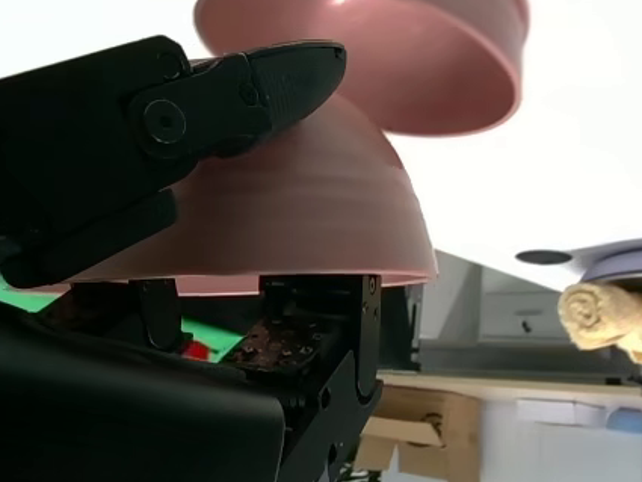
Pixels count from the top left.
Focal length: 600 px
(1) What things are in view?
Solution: Two pink bowls, black gripper, white table, rolled tan cloth, cardboard box
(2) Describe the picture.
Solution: A black robot gripper holds a pink bowl beside another pink bowl over a white table, with a rolled tan cloth at the right and a cardboard box in the background.
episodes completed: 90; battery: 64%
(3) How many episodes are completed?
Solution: 90 episodes are completed.
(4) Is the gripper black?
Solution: Yes, it's black.
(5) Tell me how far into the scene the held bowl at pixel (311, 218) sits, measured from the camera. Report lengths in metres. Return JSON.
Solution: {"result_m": 0.119}
